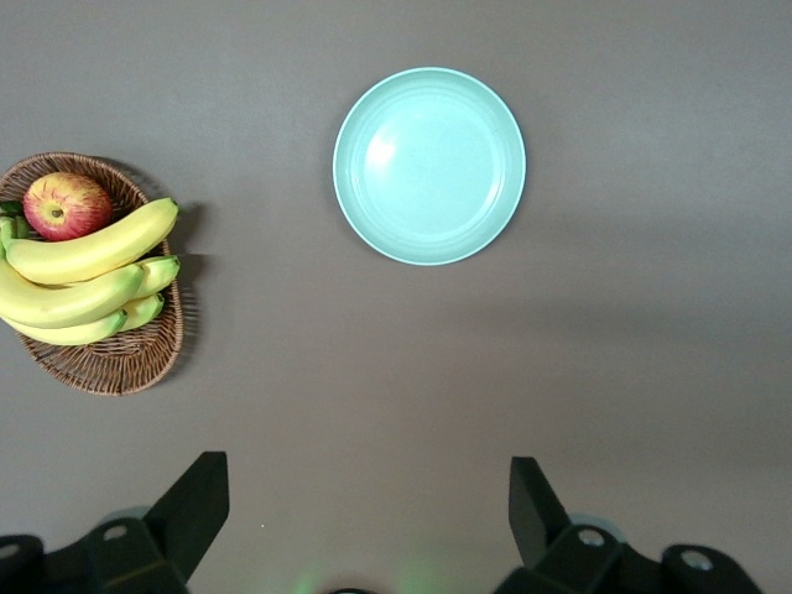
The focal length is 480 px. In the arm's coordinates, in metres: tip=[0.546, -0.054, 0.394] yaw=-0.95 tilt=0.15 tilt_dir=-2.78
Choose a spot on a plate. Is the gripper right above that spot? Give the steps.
Plate: at (430, 154)
Where the gripper would land: (403, 277)
Error right in the picture: about 0.030 m
Error up in the picture: about 0.135 m
Picture right, in the arm's axes = (cos(yaw), sin(yaw)) = (cos(-0.95), sin(-0.95)) = (0.582, -0.813)
Picture up, in the arm's axes = (-sin(yaw), cos(yaw)) = (0.813, 0.582)
Move = error right * picture right + error up * picture up = 0.030 * (0.582, -0.813) + 0.135 * (0.813, 0.582) = (0.127, 0.054) m
New position = tip + move = (0.546, -0.054) + (0.127, 0.054) = (0.673, 0.000) m
Distance to move = sqrt(0.127^2 + 0.054^2) = 0.138 m
Lined up (within 0.02 m)? 0.138 >= 0.02, so no
